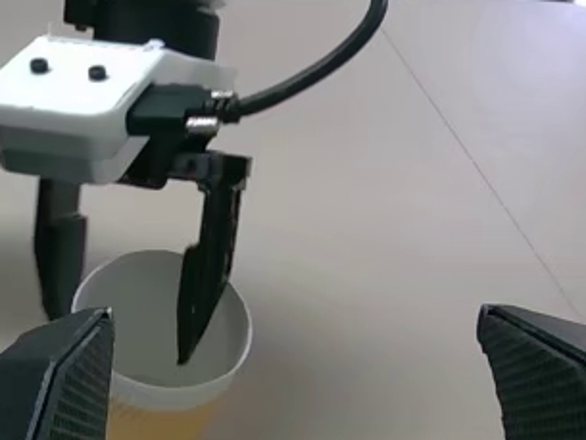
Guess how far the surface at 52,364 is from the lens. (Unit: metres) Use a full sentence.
The distance from the camera to the surface at 52,364 is 0.077 metres.

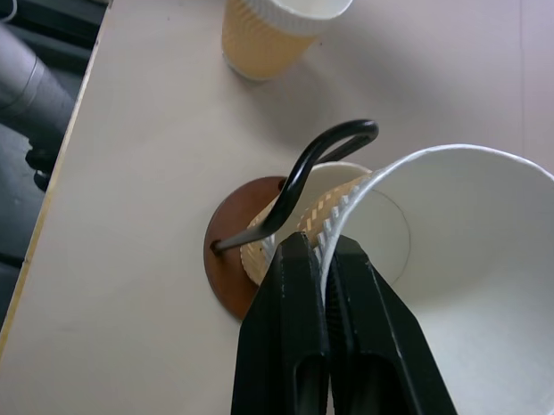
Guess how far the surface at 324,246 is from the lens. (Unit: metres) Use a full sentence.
The distance from the camera to the surface at 324,246 is 0.076 metres.

